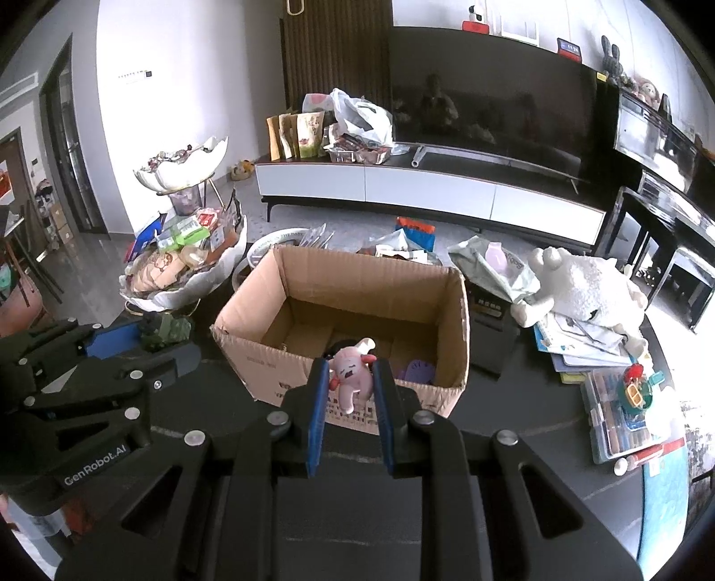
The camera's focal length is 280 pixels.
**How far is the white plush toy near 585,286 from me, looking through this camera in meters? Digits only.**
0.321

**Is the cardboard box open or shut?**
open

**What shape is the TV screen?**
rectangular

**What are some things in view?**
cardboard box, TV, plush toys, robot grippers, papers, snack packets

